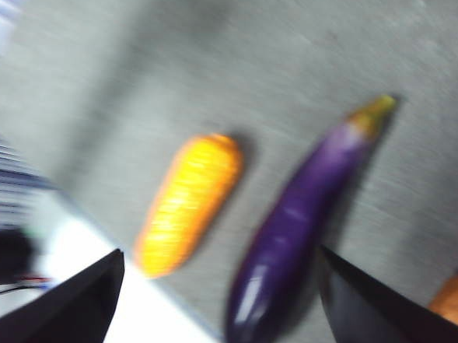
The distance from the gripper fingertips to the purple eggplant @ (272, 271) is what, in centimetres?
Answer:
It measures 11.3 cm.
